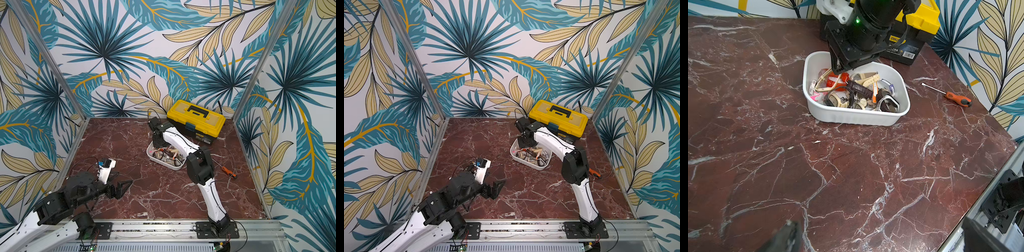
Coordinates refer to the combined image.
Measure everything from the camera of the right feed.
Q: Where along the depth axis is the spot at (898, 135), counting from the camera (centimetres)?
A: around 42.8 cm
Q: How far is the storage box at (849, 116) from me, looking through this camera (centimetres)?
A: around 37.8 cm
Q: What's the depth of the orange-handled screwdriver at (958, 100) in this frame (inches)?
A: around 21.7 in
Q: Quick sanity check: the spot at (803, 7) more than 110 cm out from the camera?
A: no
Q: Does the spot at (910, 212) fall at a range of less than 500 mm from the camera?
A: yes
